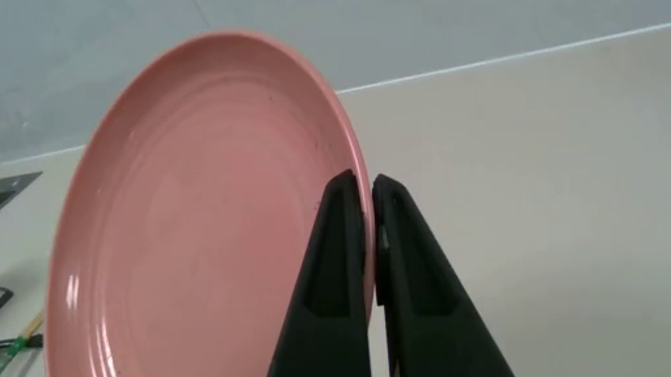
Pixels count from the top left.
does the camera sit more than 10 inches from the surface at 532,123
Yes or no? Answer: yes
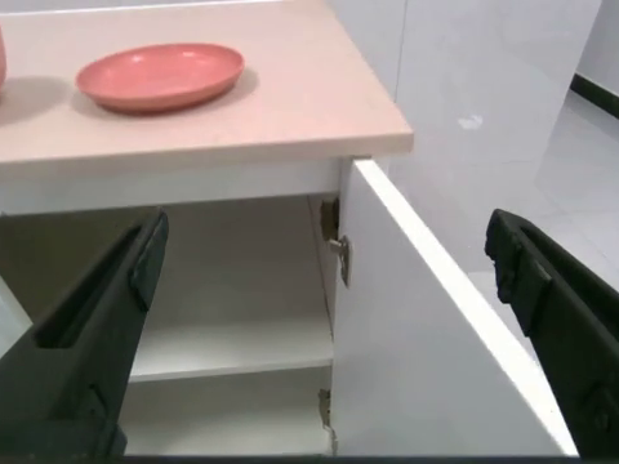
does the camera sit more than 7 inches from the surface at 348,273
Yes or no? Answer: yes
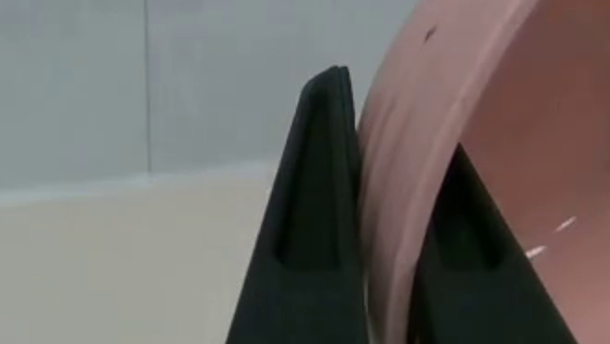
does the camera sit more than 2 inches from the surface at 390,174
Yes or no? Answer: yes
